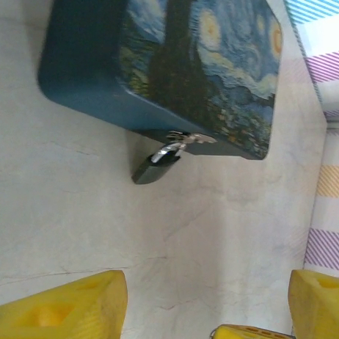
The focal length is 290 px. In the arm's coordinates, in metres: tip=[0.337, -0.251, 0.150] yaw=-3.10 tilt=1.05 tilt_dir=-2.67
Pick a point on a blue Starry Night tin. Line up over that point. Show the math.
Blue Starry Night tin: pixel (194, 66)
Where the gripper would land: (13, 231)
Error right in the picture ≈ 0.065 m
Error up in the picture ≈ 0.092 m
Picture right, in the arm's axes = (cos(yaw), sin(yaw)) = (cos(-3.10), sin(-3.10)) = (-0.999, -0.042)
Picture up, in the arm's axes = (-sin(yaw), cos(yaw)) = (0.042, -0.999)
Move = error right · picture right + error up · picture up = 0.065 · (-0.999, -0.042) + 0.092 · (0.042, -0.999) = (-0.061, -0.095) m
Target = tip + move = (0.337, -0.251) + (-0.061, -0.095) = (0.276, -0.346) m
Distance to move = √((-0.061)² + (-0.095)²) = 0.113 m
Already lined up (within 0.02 m)? 0.113 ≥ 0.02, so no
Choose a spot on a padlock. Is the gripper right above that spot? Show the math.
Padlock: pixel (156, 164)
Where the gripper would land: (13, 231)
Error right in the picture ≈ 0.084 m
Error up in the picture ≈ 0.035 m
Picture right, in the arm's axes = (cos(yaw), sin(yaw)) = (cos(-3.10), sin(-3.10)) = (-0.999, -0.042)
Picture up, in the arm's axes = (-sin(yaw), cos(yaw)) = (0.042, -0.999)
Move = error right · picture right + error up · picture up = 0.084 · (-0.999, -0.042) + 0.035 · (0.042, -0.999) = (-0.082, -0.038) m
Target = tip + move = (0.337, -0.251) + (-0.082, -0.038) = (0.255, -0.289) m
Distance to move = √((-0.082)² + (-0.038)²) = 0.090 m
Lined up (within 0.02 m)? 0.090 ≥ 0.02, so no
